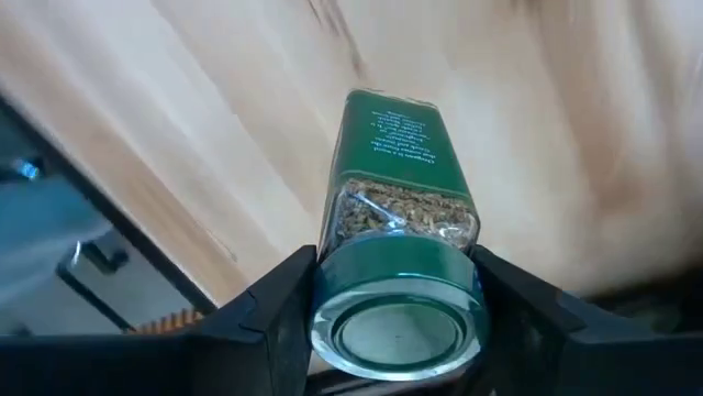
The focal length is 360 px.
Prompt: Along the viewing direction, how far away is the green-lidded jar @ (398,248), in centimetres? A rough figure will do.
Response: 8 centimeters

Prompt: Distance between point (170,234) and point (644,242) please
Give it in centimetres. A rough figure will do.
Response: 36 centimeters

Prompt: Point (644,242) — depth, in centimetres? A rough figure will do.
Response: 24 centimeters

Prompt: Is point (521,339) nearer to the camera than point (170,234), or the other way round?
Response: point (521,339)

